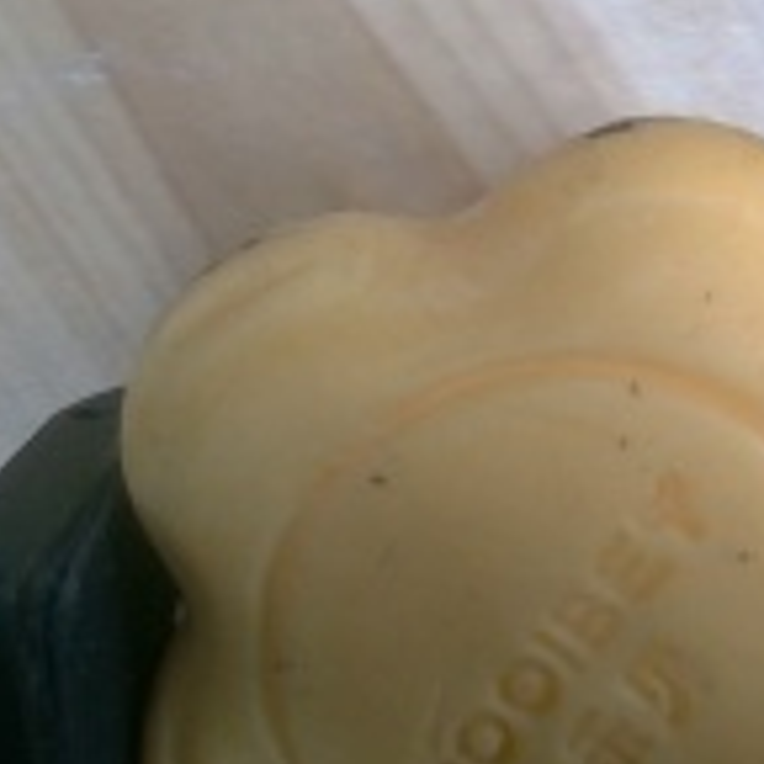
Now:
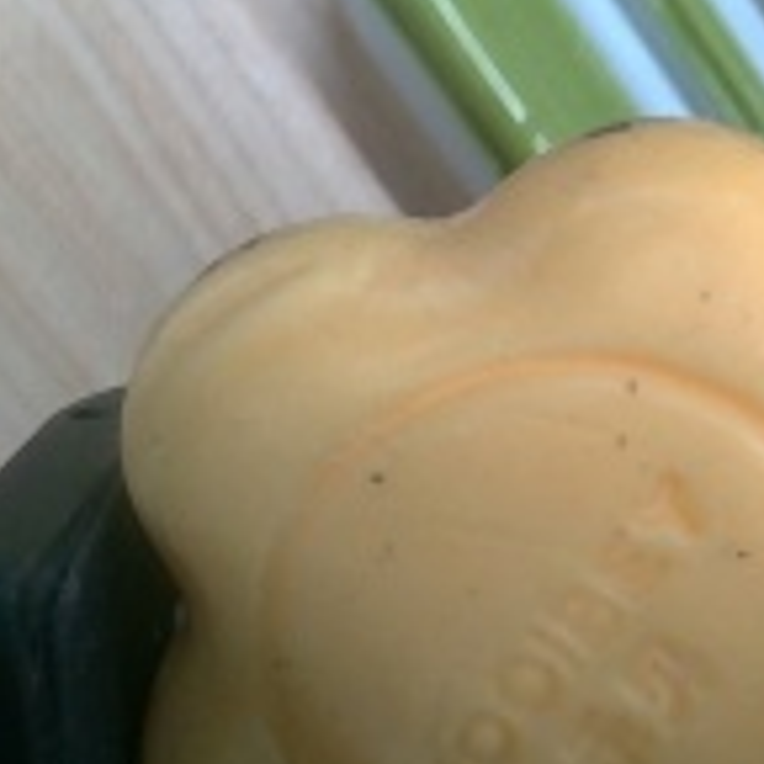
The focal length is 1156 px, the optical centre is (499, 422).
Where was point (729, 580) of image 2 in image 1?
moved
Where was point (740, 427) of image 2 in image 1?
moved
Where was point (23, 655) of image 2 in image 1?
on the gripper
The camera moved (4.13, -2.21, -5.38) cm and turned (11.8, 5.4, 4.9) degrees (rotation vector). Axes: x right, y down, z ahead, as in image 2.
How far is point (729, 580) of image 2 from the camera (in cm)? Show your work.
Match in image 1: it moved, so can't triangulate
Estimated depth ≈ 5.6 cm
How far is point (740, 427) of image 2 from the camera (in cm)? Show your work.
Match in image 1: it moved, so can't triangulate
Estimated depth ≈ 5.6 cm
